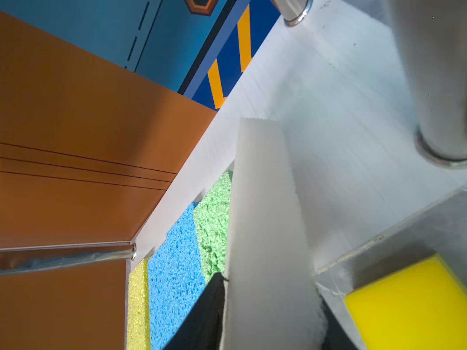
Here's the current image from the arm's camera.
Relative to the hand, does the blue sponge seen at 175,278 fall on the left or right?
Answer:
Left.
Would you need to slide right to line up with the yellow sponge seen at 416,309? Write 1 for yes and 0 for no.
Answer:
1
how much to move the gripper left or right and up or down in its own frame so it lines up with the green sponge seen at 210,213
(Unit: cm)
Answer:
Left: 4.5 centimeters; down: 3.3 centimeters.
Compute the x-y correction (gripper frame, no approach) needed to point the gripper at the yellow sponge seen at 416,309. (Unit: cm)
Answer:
Right: 9.7 centimeters; down: 3.7 centimeters.
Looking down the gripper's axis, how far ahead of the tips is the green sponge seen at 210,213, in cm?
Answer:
9.1 centimeters.
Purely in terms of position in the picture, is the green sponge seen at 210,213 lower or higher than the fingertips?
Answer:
Higher.
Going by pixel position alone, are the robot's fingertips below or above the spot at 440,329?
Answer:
Above.
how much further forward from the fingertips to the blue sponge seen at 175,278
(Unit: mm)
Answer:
88 millimeters.
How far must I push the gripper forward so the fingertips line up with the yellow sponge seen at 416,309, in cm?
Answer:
0.8 centimeters.
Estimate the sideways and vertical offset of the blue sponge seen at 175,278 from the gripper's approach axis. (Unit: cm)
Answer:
Left: 9.4 centimeters; down: 11.9 centimeters.
